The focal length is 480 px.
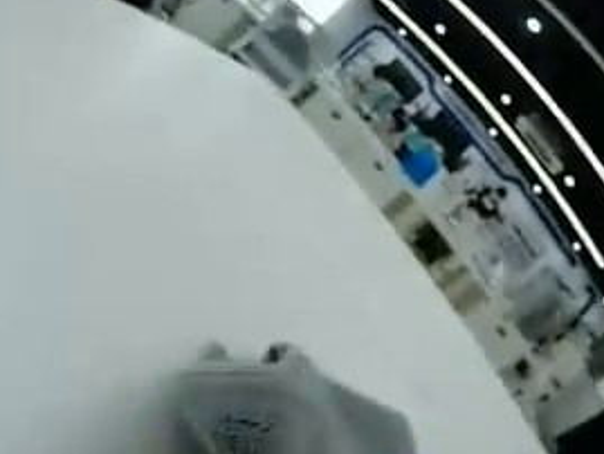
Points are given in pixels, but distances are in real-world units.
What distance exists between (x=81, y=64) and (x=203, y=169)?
0.499 feet

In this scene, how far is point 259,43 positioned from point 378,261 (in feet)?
7.59

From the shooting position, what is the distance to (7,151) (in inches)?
8.84

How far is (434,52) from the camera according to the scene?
555.6 cm

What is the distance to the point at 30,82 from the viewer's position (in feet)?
0.96

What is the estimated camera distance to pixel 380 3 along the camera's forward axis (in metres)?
5.60

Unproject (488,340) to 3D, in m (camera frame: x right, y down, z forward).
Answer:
(1.126, 0.646, 2.644)

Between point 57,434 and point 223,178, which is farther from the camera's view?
point 223,178

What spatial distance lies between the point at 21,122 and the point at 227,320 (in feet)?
0.59

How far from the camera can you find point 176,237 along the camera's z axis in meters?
0.31

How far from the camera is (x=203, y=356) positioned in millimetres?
246

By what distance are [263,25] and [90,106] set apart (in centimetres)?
261.6

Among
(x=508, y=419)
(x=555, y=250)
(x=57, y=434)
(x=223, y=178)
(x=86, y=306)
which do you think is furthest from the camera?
(x=555, y=250)

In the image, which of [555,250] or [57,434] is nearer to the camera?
[57,434]

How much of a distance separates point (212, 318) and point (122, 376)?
0.09 m

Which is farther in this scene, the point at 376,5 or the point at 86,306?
the point at 376,5

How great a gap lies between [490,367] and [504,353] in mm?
1810

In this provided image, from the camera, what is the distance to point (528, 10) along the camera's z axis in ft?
11.68

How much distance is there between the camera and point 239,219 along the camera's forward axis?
0.42 m

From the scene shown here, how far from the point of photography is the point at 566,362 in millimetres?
2826

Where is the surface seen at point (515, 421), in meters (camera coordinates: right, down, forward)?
(0.485, 0.413, 0.922)

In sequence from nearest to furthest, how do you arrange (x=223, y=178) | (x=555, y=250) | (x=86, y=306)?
(x=86, y=306) < (x=223, y=178) < (x=555, y=250)

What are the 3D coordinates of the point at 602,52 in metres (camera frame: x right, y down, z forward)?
(2.397, -1.427, 3.053)
